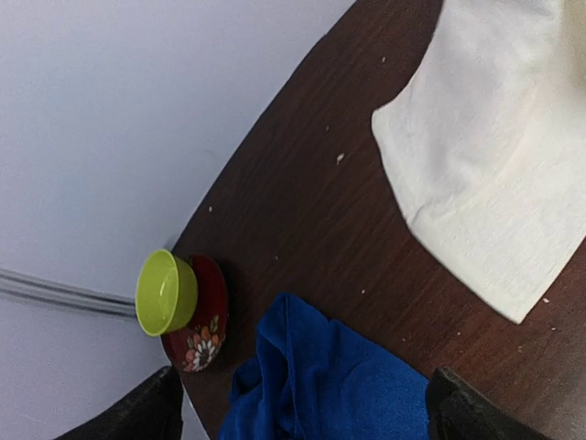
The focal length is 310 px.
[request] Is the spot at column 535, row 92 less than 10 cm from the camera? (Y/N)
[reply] N
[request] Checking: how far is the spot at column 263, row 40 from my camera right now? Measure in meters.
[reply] 0.364 m.
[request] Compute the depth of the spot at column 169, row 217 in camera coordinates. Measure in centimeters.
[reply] Looks like 44.7 cm.
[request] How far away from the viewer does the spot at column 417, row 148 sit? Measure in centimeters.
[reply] Around 26.6 cm.
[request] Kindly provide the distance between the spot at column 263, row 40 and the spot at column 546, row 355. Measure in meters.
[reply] Close to 0.461 m.
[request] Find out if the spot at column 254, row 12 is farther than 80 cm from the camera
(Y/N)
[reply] N
